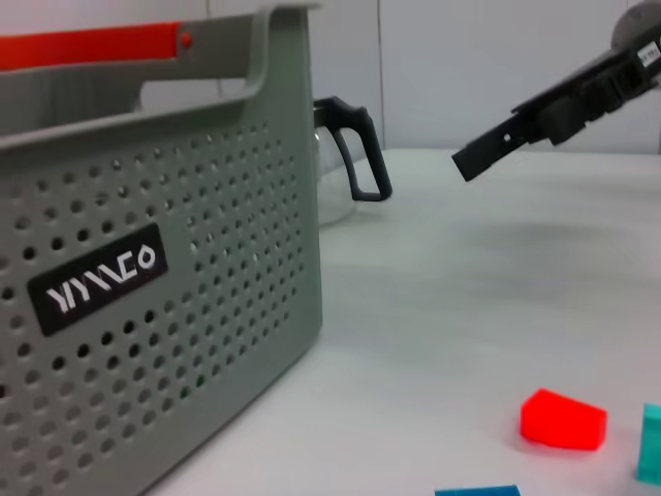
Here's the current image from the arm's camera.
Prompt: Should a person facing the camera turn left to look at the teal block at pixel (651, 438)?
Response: Yes

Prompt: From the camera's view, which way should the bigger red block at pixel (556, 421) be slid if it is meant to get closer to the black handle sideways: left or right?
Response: Left

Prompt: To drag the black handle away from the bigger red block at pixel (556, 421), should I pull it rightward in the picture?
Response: No

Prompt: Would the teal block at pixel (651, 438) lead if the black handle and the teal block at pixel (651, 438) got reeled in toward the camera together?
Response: Yes

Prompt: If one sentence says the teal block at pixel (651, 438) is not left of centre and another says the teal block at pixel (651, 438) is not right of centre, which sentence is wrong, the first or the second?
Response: The second

